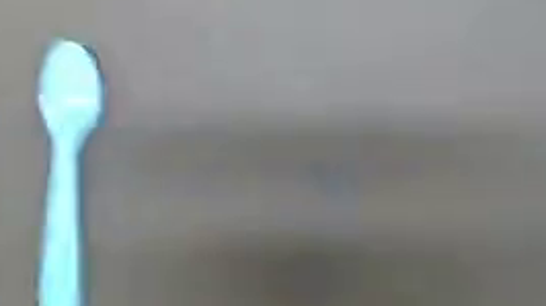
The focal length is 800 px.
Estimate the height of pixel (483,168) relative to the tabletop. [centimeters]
Approx. 0.0 centimetres

